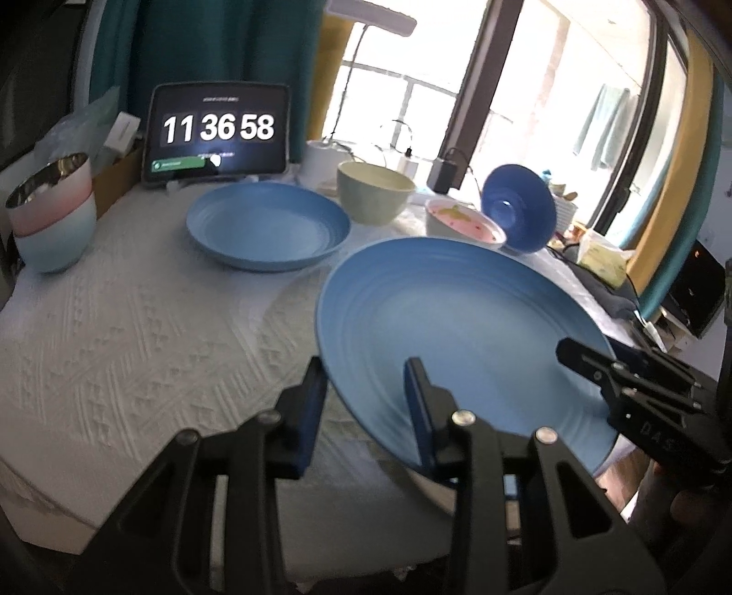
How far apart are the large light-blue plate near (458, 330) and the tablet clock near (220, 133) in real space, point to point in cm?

Approx. 44.2 cm.

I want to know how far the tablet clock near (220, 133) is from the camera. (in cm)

Approx. 35.1 cm.

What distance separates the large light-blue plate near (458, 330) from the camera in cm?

Approx. 16.7 cm.

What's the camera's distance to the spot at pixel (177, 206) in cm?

Approx. 30.6 cm.

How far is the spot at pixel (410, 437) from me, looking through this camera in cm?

Approx. 10.4 cm.

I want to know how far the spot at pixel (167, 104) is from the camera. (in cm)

Approx. 28.2 cm.

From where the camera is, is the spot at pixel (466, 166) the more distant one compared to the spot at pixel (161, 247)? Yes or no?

Yes.

